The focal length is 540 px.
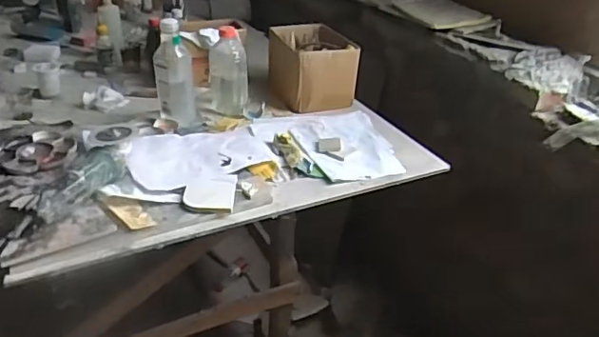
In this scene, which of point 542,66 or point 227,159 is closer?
point 227,159

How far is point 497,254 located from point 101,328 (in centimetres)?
105.0

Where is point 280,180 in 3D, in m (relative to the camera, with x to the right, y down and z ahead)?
(-0.038, 0.024, 1.102)

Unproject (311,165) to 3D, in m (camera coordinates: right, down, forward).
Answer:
(0.025, -0.007, 1.146)

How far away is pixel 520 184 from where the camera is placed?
131.8 centimetres

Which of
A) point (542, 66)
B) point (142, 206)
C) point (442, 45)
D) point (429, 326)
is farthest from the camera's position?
point (429, 326)

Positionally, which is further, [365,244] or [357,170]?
[365,244]

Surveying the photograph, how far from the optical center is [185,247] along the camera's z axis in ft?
4.58

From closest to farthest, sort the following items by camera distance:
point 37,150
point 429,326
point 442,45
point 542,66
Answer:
point 37,150 → point 542,66 → point 442,45 → point 429,326

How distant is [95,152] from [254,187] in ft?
1.02

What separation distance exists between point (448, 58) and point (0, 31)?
1450 mm

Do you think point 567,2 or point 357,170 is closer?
point 357,170

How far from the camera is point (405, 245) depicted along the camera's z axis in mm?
1722

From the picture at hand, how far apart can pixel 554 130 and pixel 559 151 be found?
48mm

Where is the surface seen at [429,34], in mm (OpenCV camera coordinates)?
(356, -366, 1480)

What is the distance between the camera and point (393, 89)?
5.363ft

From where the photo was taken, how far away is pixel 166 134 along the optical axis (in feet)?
3.89

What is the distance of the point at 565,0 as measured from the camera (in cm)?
126.6

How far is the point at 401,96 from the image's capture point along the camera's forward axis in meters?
1.62

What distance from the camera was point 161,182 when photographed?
1047 mm

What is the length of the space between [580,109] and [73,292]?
4.041ft

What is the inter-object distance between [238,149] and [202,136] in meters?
0.10

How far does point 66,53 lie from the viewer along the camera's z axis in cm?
165.0
